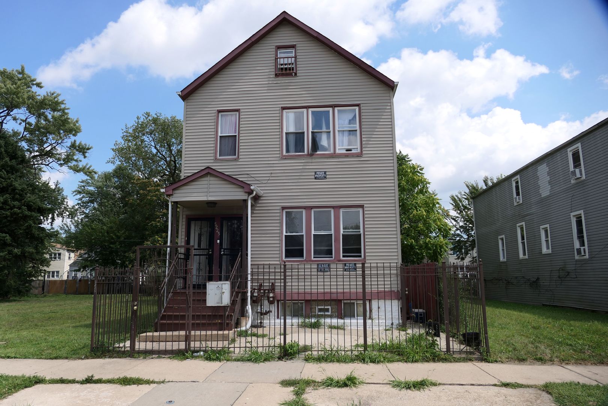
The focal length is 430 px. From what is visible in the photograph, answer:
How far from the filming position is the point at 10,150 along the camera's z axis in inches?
1011

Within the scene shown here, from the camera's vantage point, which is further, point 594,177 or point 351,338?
point 594,177

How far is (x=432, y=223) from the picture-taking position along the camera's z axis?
31.7 metres

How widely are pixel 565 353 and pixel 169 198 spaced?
10575mm

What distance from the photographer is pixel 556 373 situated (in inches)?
294

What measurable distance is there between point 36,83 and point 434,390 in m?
36.7

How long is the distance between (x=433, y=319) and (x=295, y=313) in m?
4.21

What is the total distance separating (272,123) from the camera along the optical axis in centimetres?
1442

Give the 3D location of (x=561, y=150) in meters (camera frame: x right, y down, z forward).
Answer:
(11.44, -2.32, 19.20)

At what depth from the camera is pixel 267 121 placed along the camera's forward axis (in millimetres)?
14445

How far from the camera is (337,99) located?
14391 mm

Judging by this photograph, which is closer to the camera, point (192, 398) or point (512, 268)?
point (192, 398)

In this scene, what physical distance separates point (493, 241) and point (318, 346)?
21946 millimetres

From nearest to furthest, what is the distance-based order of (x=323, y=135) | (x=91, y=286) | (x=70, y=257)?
(x=323, y=135)
(x=91, y=286)
(x=70, y=257)

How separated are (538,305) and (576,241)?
436cm

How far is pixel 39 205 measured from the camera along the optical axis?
2573 centimetres

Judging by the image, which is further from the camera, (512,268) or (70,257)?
(70,257)

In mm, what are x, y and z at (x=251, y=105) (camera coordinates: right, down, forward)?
(-1782, -3292, 14617)

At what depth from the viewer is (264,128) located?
47.3 feet

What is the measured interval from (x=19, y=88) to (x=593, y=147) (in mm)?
35199

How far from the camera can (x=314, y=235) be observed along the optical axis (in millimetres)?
13703

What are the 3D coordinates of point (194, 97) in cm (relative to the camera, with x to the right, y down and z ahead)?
(-375, -362, 1486)

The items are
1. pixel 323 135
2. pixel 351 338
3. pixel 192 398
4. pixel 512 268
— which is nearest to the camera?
pixel 192 398
